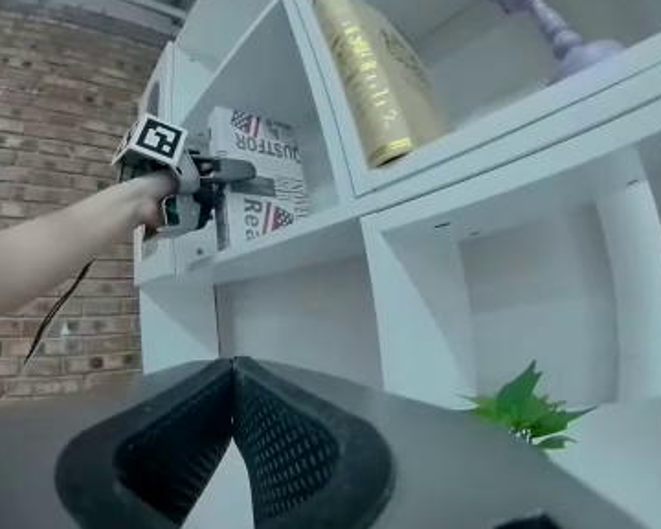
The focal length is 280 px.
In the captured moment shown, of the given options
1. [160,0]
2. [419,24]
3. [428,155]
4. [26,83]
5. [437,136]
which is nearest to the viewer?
[428,155]

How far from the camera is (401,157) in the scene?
8.13 inches

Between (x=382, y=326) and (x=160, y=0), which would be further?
(x=160, y=0)

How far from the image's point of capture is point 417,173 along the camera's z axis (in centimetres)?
20.3

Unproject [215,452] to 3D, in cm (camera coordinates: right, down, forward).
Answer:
(-3.8, 7.4, 9.2)

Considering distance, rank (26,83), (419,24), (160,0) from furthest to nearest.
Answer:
(160,0) > (26,83) > (419,24)

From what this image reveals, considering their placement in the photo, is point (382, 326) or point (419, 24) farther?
point (419, 24)

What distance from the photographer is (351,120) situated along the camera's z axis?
0.228 m

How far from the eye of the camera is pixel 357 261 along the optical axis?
617 mm

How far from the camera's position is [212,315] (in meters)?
0.813

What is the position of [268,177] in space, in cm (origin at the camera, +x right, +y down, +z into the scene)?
(-10.5, -15.6, 47.5)

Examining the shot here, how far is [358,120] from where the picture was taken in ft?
0.731

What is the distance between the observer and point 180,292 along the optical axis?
2.423ft

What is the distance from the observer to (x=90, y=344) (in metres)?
0.613

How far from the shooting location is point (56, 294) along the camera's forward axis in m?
0.546

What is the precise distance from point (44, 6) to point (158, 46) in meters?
0.592

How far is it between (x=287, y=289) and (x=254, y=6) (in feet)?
2.398

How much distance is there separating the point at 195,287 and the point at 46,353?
495 millimetres

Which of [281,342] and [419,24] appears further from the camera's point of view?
[281,342]

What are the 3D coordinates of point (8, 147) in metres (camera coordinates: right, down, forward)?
(-0.955, -0.338, 0.419)

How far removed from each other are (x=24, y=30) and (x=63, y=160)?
0.673m

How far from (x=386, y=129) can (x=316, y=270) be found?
1.619 ft

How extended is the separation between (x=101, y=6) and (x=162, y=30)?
1.105 ft
